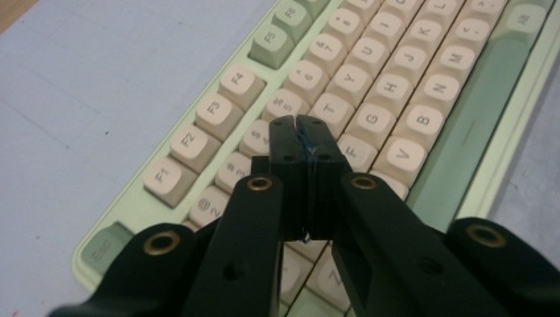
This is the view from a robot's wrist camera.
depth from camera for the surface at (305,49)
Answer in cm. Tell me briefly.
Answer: The distance between the lens and the surface at (305,49) is 14.9 cm.
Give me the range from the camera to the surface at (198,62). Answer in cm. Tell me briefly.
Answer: From where the picture was taken, the surface at (198,62) is about 20.0 cm away.
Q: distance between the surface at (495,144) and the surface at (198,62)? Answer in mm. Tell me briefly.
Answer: The distance from the surface at (495,144) to the surface at (198,62) is 179 mm.
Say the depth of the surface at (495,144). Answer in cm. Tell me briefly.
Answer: The distance between the lens and the surface at (495,144) is 12.3 cm.
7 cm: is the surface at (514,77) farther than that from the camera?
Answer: yes
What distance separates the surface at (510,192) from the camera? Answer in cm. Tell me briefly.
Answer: The depth of the surface at (510,192) is 13.3 cm.
